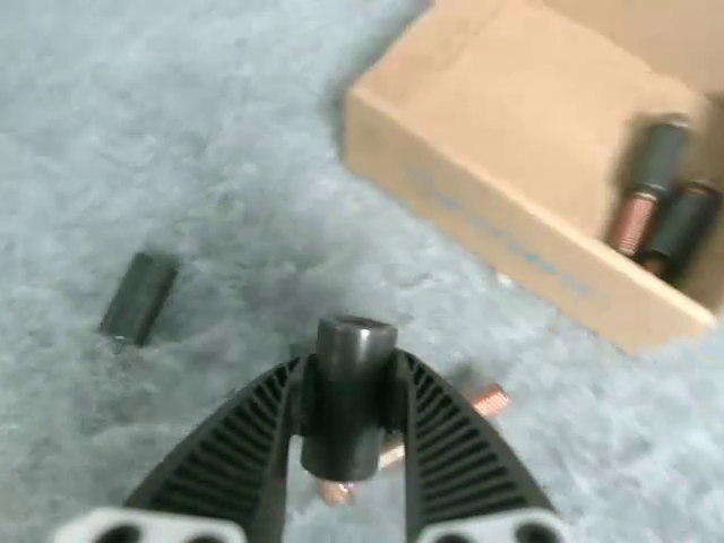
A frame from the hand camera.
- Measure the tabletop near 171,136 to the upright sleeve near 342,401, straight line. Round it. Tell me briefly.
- 17 cm or so.
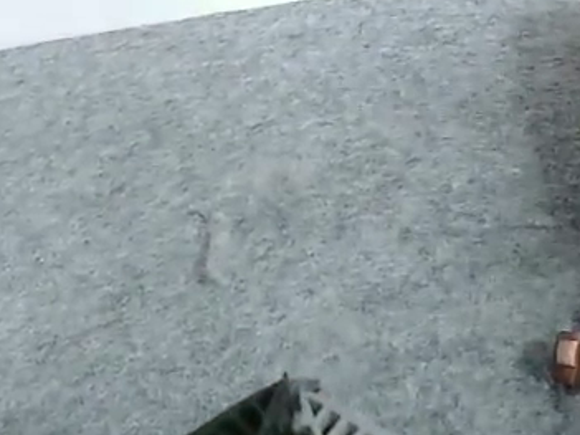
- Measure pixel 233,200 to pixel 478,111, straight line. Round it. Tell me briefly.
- 11 cm or so.
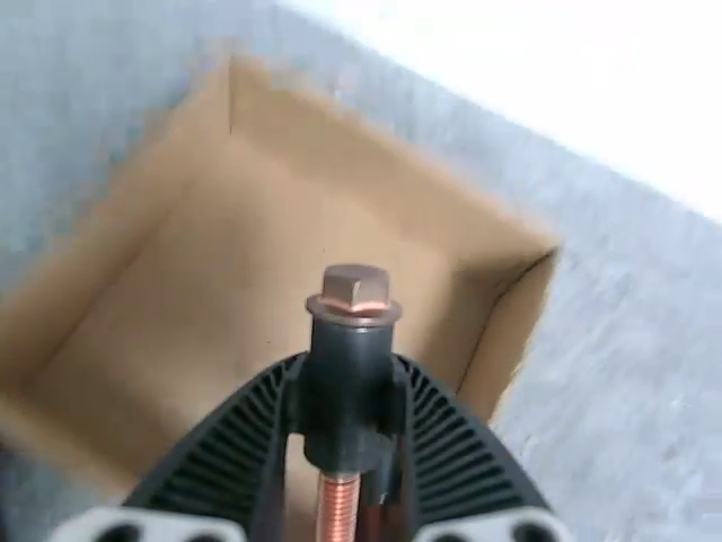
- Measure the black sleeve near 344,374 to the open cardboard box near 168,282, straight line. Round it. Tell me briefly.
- 13 cm or so.
